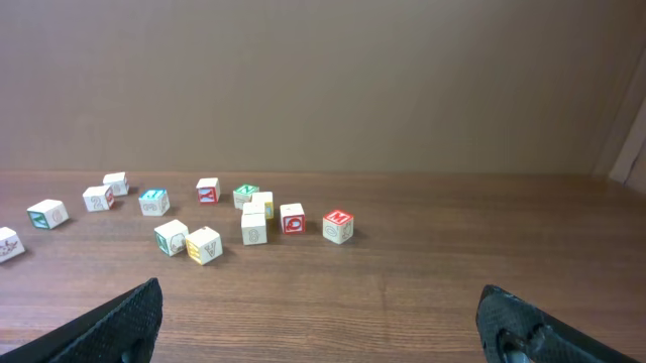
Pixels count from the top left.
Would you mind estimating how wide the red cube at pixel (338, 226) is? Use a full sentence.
In reality, the red cube at pixel (338, 226) is 1.6 inches wide.

